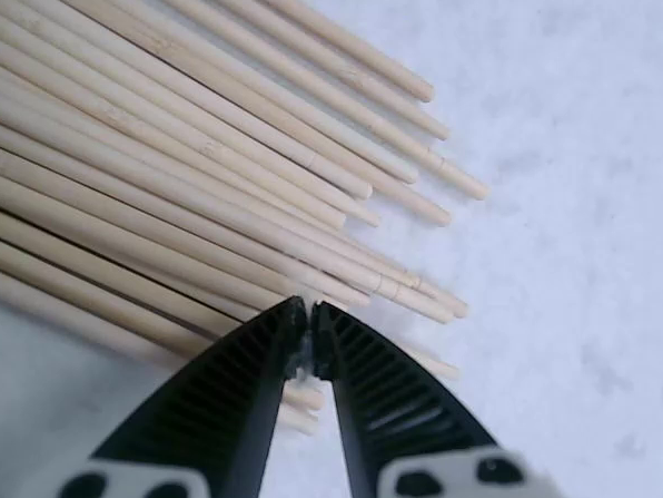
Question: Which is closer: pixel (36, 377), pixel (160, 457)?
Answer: Pixel (160, 457)

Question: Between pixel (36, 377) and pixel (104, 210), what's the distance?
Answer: Approximately 4.3 centimeters

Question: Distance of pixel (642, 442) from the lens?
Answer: Approximately 17.9 centimeters

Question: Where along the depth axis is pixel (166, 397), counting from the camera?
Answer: Approximately 9.5 centimeters

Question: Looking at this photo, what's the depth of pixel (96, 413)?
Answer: Approximately 12.5 centimeters

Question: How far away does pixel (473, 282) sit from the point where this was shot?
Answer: Approximately 16.1 centimeters

